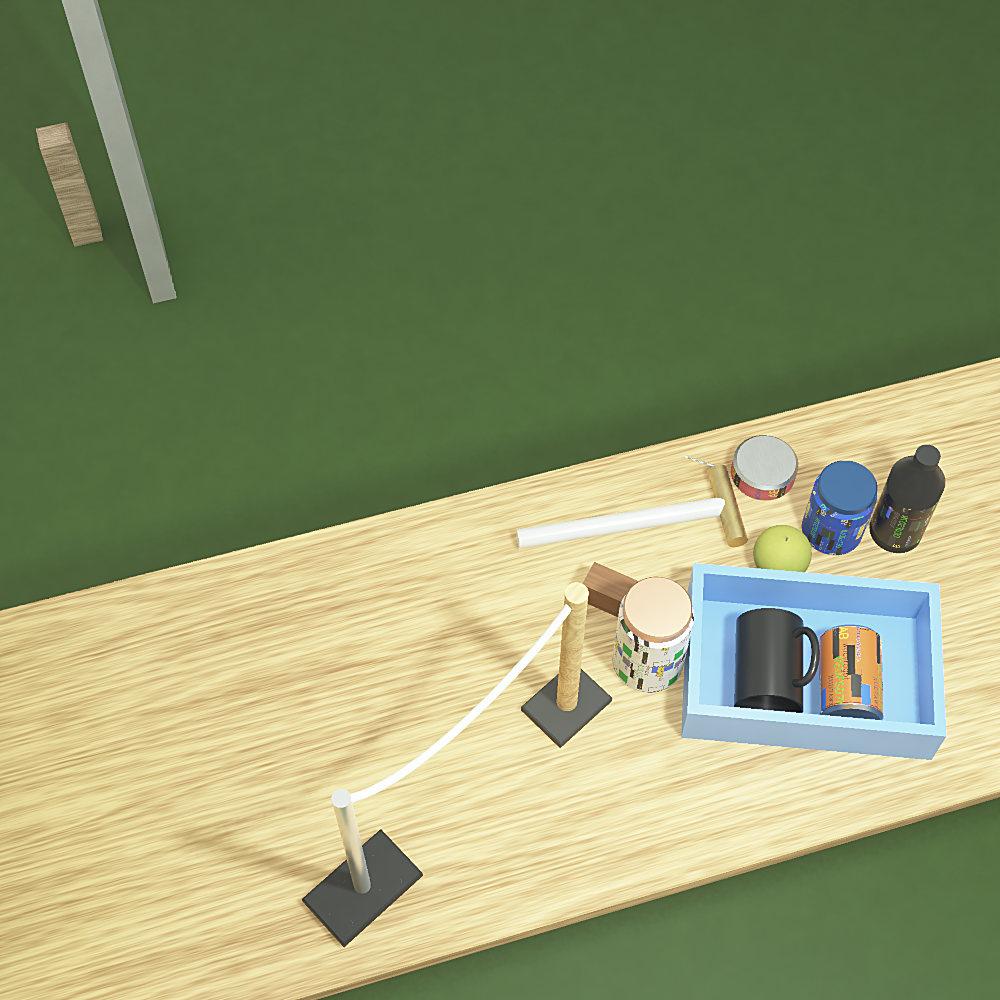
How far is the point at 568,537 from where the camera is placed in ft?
6.800

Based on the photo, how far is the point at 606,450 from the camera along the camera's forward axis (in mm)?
3132

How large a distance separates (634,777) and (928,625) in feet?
1.318

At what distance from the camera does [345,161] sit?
3507 millimetres

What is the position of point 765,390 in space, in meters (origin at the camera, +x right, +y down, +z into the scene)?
(0.526, -0.217, 3.203)

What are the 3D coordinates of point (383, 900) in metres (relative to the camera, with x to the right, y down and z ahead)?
(-0.132, 0.455, 1.836)

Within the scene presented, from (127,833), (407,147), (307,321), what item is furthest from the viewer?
(407,147)

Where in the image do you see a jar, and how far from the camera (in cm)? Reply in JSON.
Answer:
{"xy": [652, 634], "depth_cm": 185.3}

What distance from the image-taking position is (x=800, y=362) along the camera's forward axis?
323.7 cm

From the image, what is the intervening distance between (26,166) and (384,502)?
1.166m

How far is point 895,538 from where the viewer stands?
6.729 ft

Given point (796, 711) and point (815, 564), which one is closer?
point (796, 711)

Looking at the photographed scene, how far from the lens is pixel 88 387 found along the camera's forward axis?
320.6 cm

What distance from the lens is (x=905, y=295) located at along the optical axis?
332.3cm

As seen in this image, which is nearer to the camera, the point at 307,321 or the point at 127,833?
the point at 127,833

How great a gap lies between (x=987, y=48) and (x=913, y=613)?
2116mm

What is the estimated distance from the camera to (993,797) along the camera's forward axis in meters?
1.936

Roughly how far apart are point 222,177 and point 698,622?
194.2 cm
